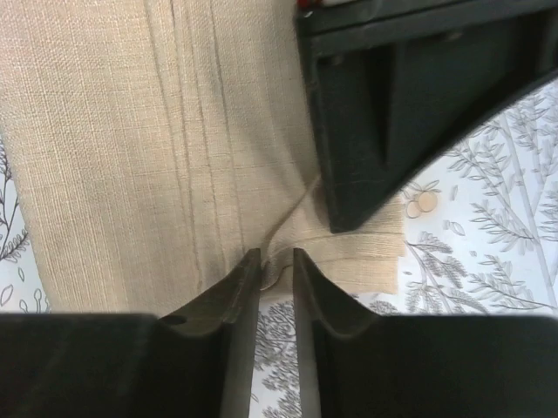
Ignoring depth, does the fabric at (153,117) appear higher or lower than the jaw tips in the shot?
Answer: higher
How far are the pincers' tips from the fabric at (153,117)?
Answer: 79 mm
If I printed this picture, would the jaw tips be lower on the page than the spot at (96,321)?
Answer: no
